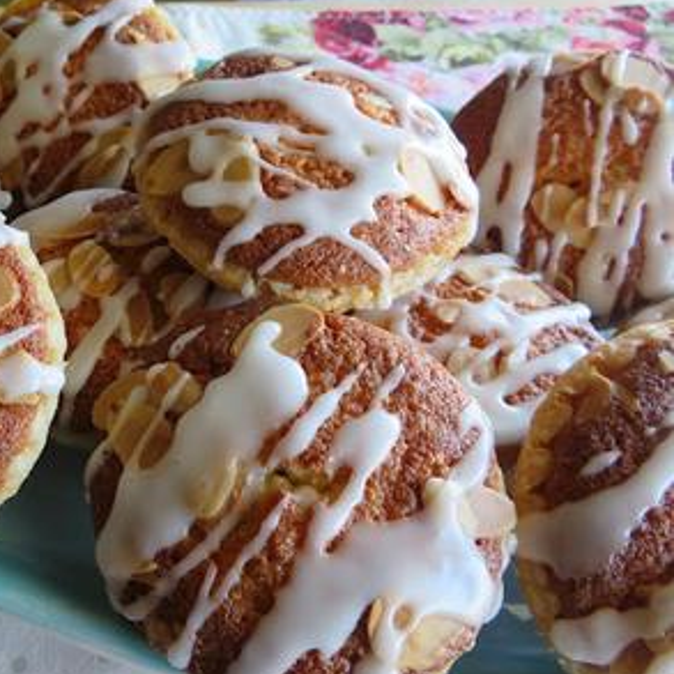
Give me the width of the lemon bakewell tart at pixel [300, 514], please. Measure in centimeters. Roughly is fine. 7cm
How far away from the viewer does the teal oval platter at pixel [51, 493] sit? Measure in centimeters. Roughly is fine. 31cm
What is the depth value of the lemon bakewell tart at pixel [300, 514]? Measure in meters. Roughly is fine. 0.27m
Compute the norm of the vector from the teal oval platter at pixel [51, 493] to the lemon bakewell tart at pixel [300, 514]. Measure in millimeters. 59mm
